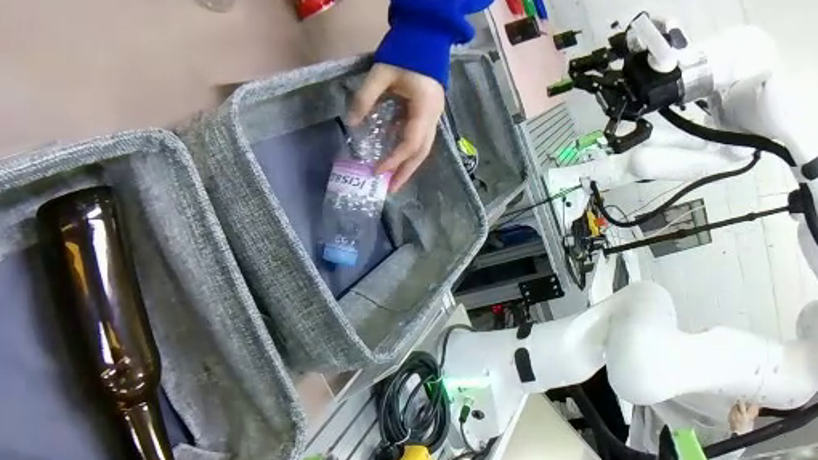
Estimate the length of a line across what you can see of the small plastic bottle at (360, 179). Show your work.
Actual span ≈ 5.6 cm
Edges: (330, 173), (388, 186)
Span in pixels = √((388 - 330)² + (186 - 173)²) = 59 px
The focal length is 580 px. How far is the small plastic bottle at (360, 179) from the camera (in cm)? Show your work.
Depth = focal length × actual span / span in pixels = 580 × 5.6 / 59 = 55.1 cm
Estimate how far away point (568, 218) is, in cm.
203.2
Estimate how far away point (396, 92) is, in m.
0.51
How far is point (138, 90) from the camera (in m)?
0.36
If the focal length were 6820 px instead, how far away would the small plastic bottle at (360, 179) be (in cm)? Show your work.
Depth = focal length × actual span / span in pixels = 6820 × 5.6 / 59 = 647.3 cm
